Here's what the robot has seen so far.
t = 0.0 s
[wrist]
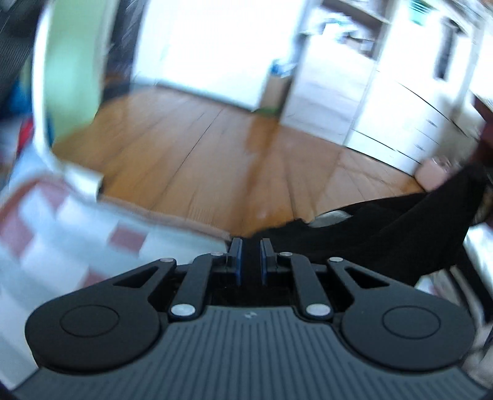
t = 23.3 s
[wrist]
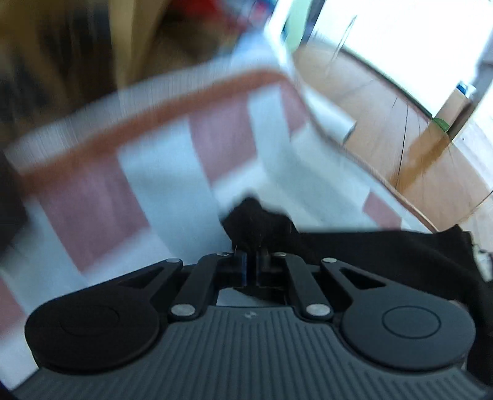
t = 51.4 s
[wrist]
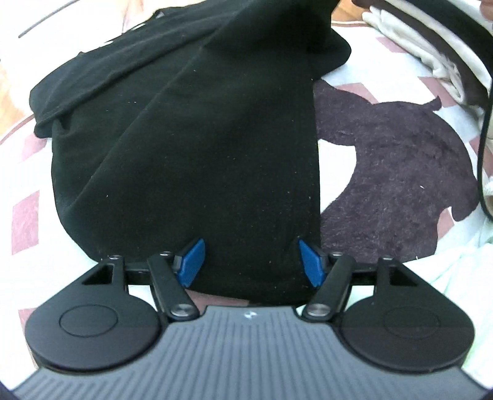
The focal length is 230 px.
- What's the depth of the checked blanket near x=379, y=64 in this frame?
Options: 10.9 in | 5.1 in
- 10.9 in
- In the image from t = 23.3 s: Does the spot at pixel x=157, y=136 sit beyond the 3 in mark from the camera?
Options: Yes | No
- Yes
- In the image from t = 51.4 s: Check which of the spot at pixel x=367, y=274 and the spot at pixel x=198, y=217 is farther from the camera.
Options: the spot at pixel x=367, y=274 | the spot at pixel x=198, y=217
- the spot at pixel x=198, y=217
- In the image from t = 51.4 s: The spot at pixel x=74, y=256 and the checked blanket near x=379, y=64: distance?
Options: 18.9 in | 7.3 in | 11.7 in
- 18.9 in
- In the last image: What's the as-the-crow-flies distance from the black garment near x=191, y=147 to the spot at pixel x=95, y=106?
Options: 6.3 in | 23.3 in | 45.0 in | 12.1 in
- 6.3 in
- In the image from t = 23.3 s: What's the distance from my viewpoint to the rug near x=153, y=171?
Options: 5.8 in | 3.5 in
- 5.8 in
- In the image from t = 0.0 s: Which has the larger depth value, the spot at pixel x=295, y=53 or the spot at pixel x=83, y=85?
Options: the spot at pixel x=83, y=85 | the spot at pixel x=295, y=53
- the spot at pixel x=295, y=53
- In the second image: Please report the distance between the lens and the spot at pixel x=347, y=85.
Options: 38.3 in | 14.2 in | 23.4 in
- 23.4 in
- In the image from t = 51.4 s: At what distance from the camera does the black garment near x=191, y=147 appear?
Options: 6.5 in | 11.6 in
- 6.5 in
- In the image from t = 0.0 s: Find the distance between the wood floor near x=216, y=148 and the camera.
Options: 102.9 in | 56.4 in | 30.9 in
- 30.9 in
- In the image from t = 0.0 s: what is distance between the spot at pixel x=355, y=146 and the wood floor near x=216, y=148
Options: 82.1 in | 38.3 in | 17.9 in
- 38.3 in
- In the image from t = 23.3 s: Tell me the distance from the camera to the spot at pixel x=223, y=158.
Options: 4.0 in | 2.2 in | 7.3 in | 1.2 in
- 7.3 in
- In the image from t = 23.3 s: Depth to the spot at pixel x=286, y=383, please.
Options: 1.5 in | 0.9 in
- 1.5 in
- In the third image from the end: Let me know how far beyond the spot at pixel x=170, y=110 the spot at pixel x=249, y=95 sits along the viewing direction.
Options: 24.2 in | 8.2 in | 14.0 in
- 14.0 in
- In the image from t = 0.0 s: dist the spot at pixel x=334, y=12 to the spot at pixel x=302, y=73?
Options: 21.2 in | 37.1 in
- 21.2 in
